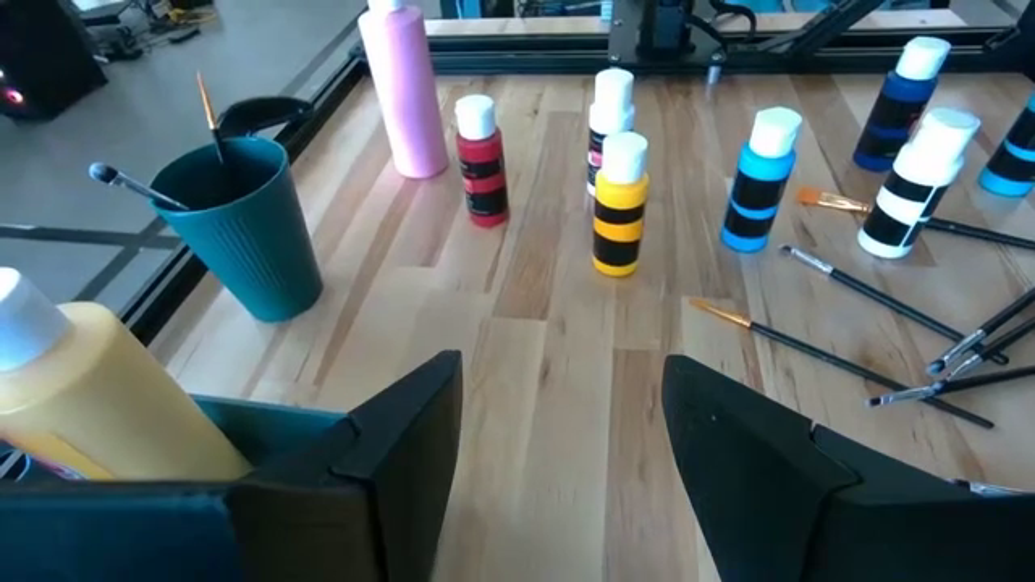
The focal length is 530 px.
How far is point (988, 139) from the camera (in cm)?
45.7
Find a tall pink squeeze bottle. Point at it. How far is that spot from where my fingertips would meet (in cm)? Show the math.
Where the fingertips would meet: at (569, 386), depth ~ 11.0 cm
Tall pink squeeze bottle: at (393, 33), depth ~ 38.9 cm
Ahead = object depth - fingertip depth = 38.9 - 11.0 = 27.9 cm
Right of the fingertips ~ -10.5 cm
Down from the fingertips ~ -21.5 cm
Straight-line distance = sqrt(ahead**2 + right**2 + down**2) = sqrt(27.9**2 + (-10.5)**2 + (-21.5)**2) = 36.8 cm
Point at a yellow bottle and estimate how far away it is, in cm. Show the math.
Position in the image: (623, 180)
Edges: (596, 202), (644, 206)
Apparent span = sqrt((644 - 596)**2 + (206 - 202)**2) = 48 px
True span ~ 3.1 cm
Distance from the camera = focal length * true span / apparent span = 530 * 3.1 / 48 = 34.2 cm
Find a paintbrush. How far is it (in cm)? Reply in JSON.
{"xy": [764, 330], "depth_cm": 32.9}
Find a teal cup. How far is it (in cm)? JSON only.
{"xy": [243, 231], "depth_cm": 30.4}
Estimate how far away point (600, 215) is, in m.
0.345
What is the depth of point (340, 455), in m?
0.064
